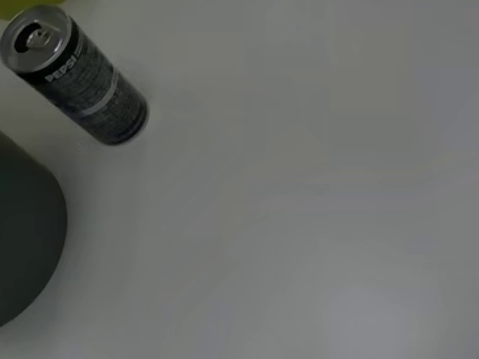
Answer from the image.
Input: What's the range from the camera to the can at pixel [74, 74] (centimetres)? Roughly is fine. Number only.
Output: 34
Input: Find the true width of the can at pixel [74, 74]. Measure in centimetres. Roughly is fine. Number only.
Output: 5
